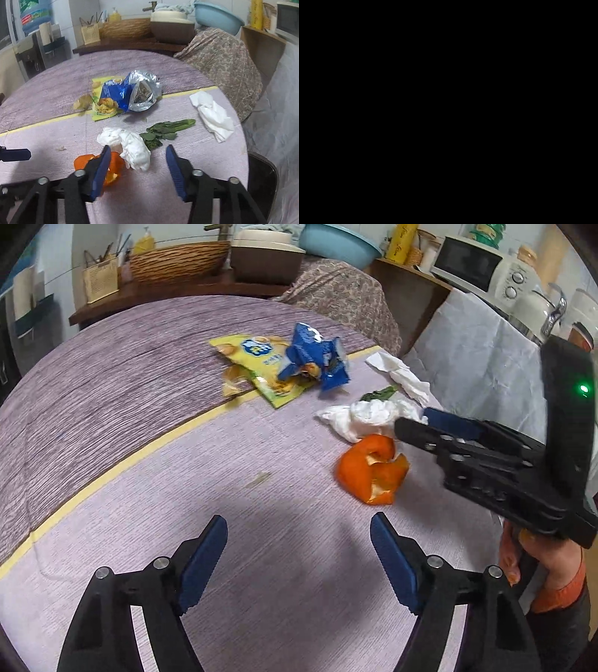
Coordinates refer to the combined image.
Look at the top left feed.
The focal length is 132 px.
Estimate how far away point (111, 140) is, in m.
0.131
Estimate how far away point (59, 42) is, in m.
0.733
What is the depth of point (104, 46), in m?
0.737
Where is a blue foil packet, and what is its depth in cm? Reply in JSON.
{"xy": [131, 92], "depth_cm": 20.0}
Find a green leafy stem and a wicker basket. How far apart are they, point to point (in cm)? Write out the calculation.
Green leafy stem: pixel (166, 130), depth ≈ 18.6 cm
Wicker basket: pixel (125, 28), depth ≈ 65.3 cm
Offset across the image ≈ 54.5 cm
Depth offset = 65.3 − 18.6 = 46.7 cm
Total distance = √(offset across the image² + depth offset²) = √(54.5² + 46.7²) = 71.8 cm
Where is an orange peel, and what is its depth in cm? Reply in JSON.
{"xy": [117, 162], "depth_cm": 13.6}
